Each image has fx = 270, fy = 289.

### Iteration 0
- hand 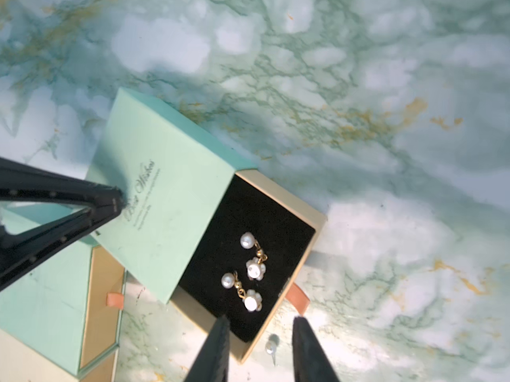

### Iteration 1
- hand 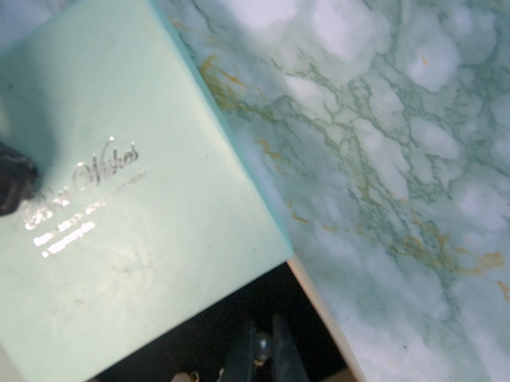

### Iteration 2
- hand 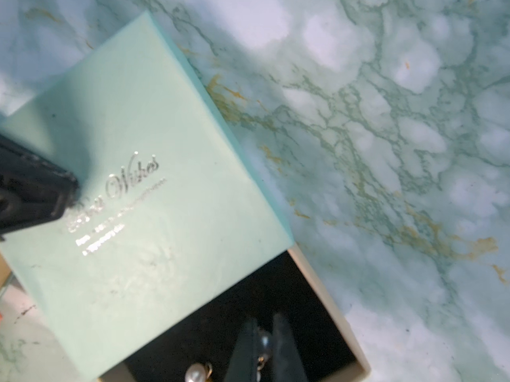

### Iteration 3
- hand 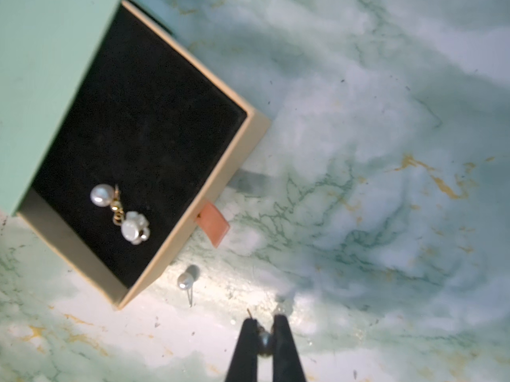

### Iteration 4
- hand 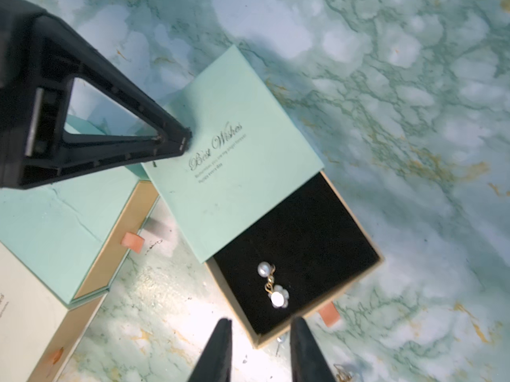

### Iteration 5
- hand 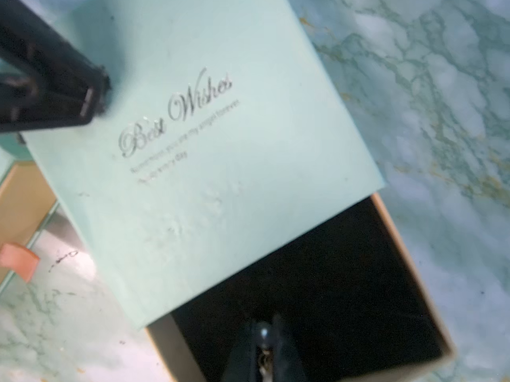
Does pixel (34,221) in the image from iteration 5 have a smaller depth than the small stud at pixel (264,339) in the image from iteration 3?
nope
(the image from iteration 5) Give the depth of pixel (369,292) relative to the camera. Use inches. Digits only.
3.5
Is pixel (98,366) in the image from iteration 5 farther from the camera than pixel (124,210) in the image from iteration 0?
nope
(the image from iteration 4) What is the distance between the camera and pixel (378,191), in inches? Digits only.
6.9
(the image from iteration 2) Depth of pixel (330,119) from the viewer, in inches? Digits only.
4.9
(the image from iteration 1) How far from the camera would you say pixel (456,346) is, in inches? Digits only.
4.9
